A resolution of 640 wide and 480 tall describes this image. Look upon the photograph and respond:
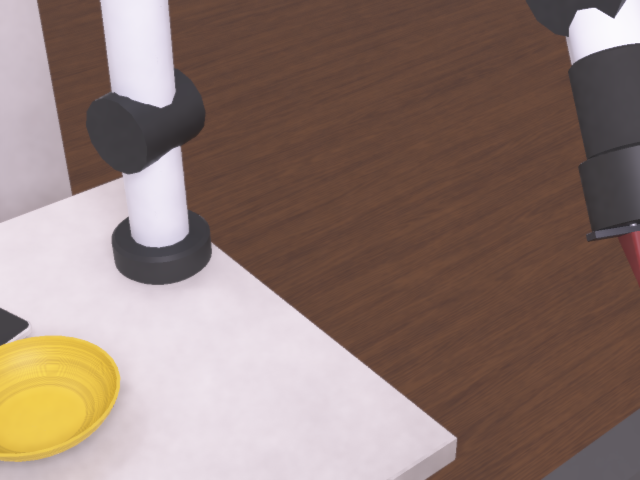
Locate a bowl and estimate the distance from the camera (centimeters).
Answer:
(52, 395), 88.2 centimeters

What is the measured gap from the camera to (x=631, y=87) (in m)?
0.73

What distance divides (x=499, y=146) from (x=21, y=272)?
2.22 meters

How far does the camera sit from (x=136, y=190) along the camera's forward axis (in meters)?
0.98

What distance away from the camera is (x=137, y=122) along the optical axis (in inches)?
35.80

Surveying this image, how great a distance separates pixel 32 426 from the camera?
2.792 ft

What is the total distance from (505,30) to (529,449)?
217.0 cm

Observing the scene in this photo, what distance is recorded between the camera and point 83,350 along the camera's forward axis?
35.24 inches

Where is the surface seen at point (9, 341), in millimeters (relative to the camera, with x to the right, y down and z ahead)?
(-292, 95, 937)

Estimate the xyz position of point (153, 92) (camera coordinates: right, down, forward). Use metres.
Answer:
(-0.154, -0.136, 0.919)

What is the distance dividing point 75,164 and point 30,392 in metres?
2.20

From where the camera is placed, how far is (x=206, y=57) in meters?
3.63

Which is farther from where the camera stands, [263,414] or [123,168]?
[123,168]

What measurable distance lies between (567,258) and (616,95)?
1.90m

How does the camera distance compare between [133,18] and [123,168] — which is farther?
[123,168]

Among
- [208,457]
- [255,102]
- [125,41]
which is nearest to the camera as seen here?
[208,457]

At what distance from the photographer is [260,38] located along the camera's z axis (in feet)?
12.36

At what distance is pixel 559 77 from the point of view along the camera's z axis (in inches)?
136.18
